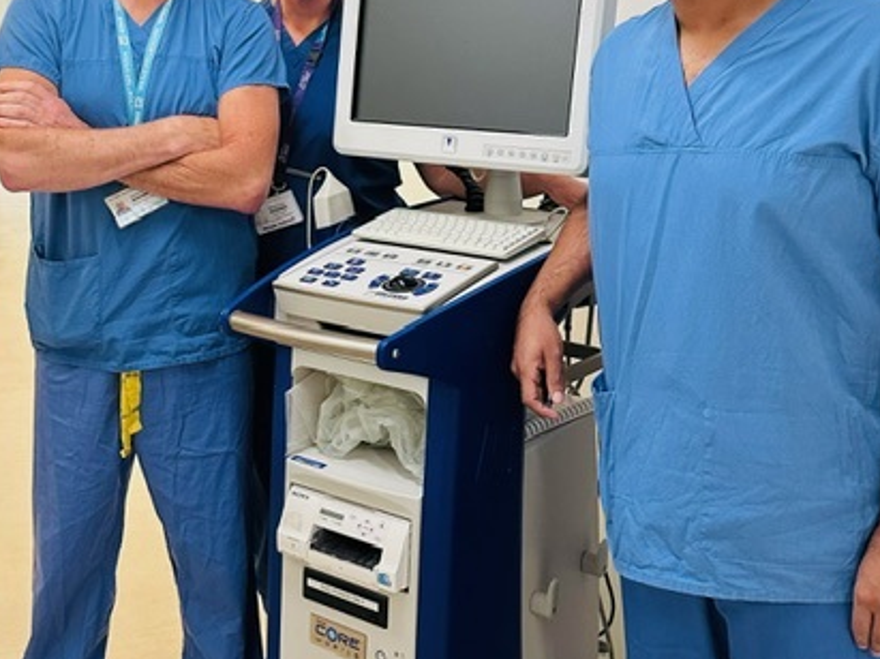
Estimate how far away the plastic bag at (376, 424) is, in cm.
175.9
